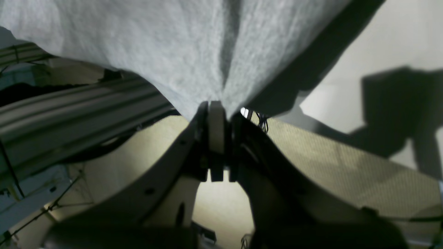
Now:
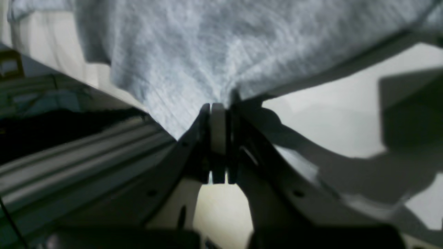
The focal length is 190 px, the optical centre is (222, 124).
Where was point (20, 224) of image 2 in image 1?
[15, 153]
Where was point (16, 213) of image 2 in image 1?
[10, 143]
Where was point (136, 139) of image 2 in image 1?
[109, 96]
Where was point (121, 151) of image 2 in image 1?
[96, 104]
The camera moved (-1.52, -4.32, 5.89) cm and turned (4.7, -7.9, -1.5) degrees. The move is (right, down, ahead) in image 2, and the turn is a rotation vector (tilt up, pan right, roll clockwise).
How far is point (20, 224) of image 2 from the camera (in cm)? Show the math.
In image 1: (15, 153)
Lens distortion: too large to triangulate
Estimated depth ≈ 15.5 cm
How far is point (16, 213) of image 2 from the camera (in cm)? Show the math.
In image 1: (10, 143)
Lens distortion: too large to triangulate
Estimated depth ≈ 15.1 cm
